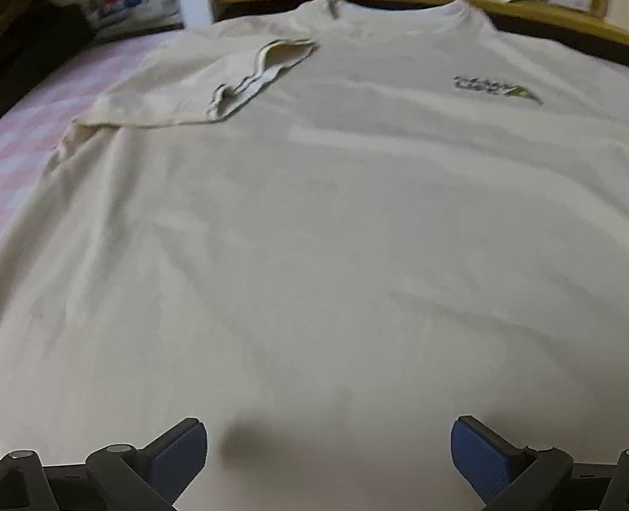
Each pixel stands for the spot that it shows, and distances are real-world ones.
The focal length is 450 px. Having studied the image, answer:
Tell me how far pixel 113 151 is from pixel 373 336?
0.797 ft

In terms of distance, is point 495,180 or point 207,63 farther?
point 207,63

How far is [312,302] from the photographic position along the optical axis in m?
0.202

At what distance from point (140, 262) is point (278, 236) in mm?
76

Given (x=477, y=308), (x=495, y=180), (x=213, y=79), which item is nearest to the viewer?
(x=477, y=308)

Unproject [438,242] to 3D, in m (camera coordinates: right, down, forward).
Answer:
(0.063, -0.007, 0.223)

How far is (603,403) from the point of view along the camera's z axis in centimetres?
15.5

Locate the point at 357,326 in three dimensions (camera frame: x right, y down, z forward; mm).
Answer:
(19, 31, 192)

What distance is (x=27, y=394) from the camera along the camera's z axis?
0.177 meters

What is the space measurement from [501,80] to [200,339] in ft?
1.100

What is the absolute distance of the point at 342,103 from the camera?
32.9 centimetres

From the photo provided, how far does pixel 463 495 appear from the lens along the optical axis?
0.139 m

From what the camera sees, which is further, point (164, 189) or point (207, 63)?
point (207, 63)

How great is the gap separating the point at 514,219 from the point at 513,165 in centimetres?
5.1

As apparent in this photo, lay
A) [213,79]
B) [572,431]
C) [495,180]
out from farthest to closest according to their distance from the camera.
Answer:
[213,79] > [495,180] > [572,431]

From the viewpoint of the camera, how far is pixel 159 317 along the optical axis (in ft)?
0.665

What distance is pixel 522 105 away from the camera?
32.2 cm

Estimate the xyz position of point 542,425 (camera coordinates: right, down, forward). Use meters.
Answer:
(0.091, 0.066, 0.153)

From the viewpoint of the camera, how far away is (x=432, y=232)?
22.8cm

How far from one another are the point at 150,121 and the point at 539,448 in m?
0.338

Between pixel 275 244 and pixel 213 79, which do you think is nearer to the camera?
pixel 275 244

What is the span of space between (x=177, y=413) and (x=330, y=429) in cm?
6.3

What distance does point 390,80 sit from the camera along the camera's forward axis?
35.5cm
